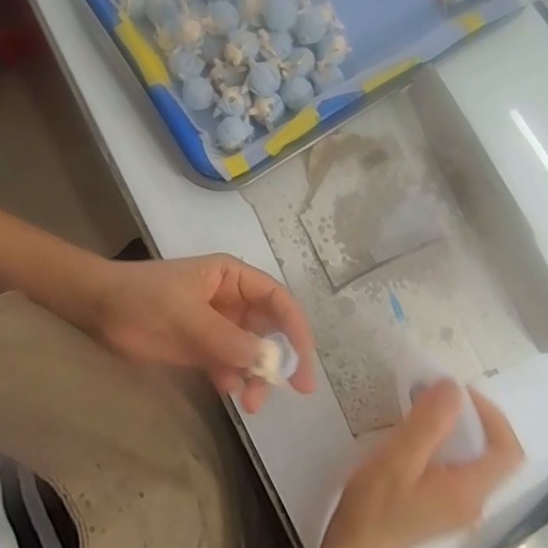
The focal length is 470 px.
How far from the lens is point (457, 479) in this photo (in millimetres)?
287

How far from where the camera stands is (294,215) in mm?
377

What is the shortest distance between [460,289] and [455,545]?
183 millimetres

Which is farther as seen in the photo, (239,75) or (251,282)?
(239,75)

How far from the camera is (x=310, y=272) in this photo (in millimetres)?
374

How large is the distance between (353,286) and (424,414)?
0.11 metres

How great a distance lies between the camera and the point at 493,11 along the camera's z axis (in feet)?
1.22

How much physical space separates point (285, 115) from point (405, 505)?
0.28 metres

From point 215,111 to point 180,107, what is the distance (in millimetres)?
32

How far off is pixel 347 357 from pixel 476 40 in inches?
11.15

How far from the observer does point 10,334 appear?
0.842ft

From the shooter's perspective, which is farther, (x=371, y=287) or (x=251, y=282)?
(x=371, y=287)

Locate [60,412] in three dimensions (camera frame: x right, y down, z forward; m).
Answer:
(-0.109, 0.069, 0.258)

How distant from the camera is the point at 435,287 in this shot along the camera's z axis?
0.37 m

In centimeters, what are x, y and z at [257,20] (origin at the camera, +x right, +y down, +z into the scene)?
(-1.3, -20.2, 35.2)

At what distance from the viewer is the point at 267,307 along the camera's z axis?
0.901ft

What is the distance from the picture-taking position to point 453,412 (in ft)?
0.94

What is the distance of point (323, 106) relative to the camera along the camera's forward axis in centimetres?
35.4

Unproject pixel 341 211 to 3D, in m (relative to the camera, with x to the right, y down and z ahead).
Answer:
(0.055, -0.052, 0.377)

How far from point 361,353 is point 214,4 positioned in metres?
0.30
